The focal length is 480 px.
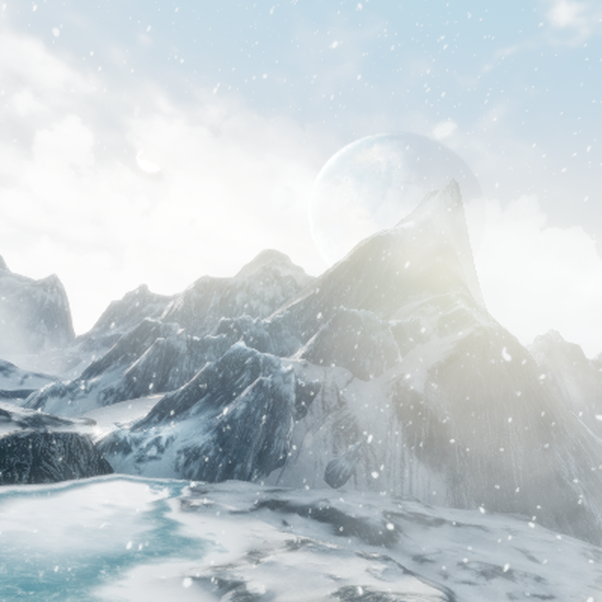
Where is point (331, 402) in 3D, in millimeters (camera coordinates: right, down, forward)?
(1887, 5506, 27241)

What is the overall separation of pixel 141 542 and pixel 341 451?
12.5 meters

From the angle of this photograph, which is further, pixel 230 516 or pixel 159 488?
pixel 159 488

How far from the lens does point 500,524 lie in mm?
20386

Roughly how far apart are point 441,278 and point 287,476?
27216 millimetres

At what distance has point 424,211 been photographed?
5934 centimetres

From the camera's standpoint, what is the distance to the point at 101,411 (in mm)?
31843

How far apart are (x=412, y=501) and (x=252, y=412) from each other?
8149mm

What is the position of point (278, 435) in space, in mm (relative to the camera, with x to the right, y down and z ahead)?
(-814, 6214, 23774)

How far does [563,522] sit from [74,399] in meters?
28.4

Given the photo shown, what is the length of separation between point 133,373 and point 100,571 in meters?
25.5

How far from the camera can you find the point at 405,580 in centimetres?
1062

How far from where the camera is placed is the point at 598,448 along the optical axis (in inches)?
1111

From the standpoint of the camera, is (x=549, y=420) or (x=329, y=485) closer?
(x=329, y=485)

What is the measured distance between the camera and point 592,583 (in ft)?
44.2

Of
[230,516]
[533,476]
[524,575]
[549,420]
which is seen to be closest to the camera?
[524,575]

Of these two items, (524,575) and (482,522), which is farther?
(482,522)

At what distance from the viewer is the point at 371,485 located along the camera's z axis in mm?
22097

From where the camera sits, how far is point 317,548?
12.2 metres

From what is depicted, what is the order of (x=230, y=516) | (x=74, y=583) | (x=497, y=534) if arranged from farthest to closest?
(x=497, y=534) → (x=230, y=516) → (x=74, y=583)

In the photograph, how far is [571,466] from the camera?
24495 mm

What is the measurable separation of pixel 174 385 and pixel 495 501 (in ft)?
73.3

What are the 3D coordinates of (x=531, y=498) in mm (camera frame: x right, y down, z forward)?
(11192, 9497, 22914)
